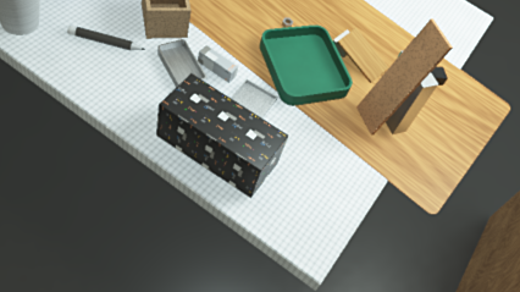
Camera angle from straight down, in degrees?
34 degrees.
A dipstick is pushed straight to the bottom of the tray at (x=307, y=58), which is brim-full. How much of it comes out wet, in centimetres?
2.3 centimetres.
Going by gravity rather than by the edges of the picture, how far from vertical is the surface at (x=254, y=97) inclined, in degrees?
89 degrees.
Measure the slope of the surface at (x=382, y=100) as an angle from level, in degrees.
76 degrees.
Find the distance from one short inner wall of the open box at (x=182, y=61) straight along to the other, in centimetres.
9.0 centimetres.
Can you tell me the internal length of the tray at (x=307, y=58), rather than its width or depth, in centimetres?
15.1 centimetres.
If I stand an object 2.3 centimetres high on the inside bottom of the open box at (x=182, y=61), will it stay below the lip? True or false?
False.
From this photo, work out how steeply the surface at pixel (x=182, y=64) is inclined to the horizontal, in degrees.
0 degrees.
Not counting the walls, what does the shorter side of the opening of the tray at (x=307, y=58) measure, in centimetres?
12.7 centimetres.
